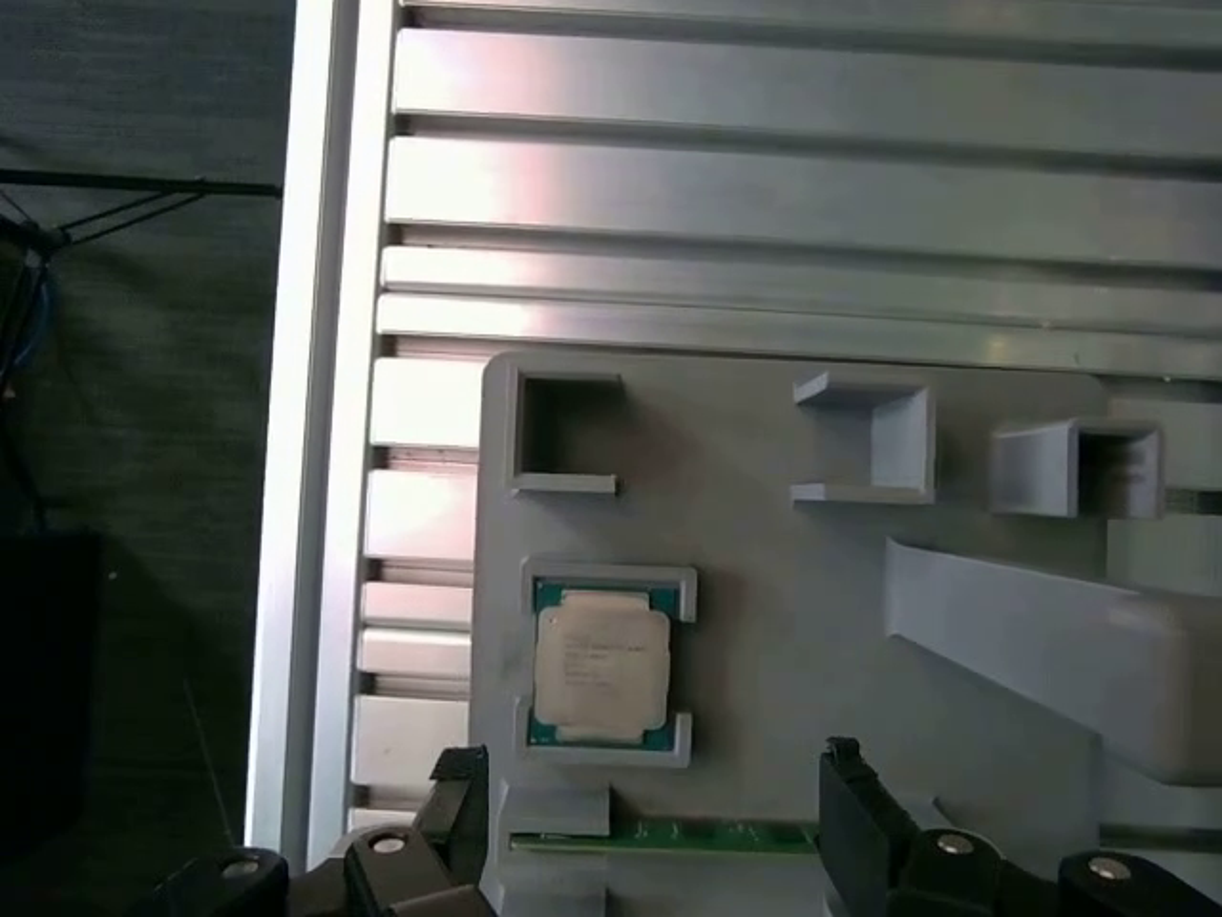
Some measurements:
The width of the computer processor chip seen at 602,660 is 1.7 inches.
